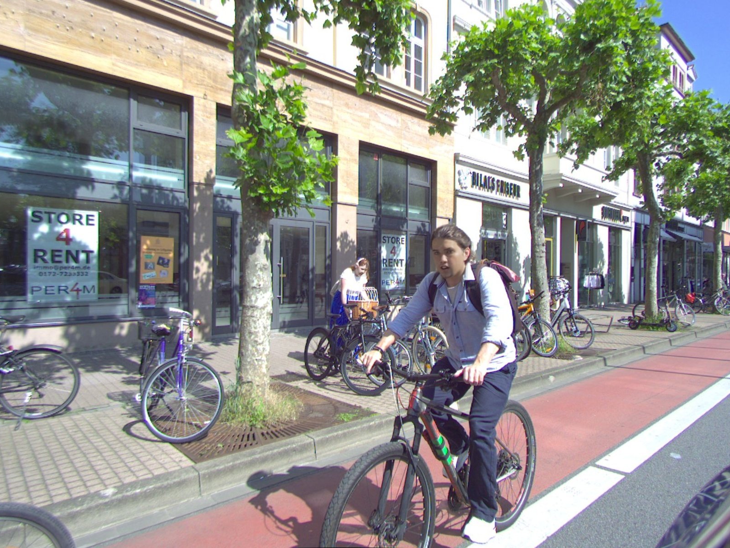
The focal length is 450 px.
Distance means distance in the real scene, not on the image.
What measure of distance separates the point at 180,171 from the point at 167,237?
1.26 m

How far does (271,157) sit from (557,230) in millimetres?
17035

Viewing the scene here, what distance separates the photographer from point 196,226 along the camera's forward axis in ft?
28.2

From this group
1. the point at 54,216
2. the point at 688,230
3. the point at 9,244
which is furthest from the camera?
the point at 688,230

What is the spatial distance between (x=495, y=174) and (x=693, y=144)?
5.62 metres

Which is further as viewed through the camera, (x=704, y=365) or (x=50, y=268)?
(x=704, y=365)

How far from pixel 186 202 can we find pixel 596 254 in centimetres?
1965

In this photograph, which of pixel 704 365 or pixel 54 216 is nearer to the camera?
pixel 54 216

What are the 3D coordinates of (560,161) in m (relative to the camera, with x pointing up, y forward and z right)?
(4.05, 17.24, 7.30)

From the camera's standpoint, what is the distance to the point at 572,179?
17.6 m

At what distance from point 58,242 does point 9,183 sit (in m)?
1.07

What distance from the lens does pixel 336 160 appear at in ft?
15.7

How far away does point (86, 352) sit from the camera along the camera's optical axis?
726 centimetres

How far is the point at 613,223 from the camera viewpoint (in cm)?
2289

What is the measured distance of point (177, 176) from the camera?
8582mm

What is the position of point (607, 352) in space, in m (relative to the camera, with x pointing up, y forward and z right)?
(-1.37, 8.41, 4.40)

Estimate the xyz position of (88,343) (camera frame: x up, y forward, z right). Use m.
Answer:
(-1.12, 7.47, -4.67)

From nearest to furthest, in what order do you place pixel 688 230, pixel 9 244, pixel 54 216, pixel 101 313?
pixel 9 244 < pixel 54 216 < pixel 101 313 < pixel 688 230

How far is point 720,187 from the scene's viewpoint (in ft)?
57.2

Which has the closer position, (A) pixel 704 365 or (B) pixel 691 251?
(A) pixel 704 365

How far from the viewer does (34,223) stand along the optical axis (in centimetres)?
704

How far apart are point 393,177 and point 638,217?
17.4 meters

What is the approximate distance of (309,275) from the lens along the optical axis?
35.0ft
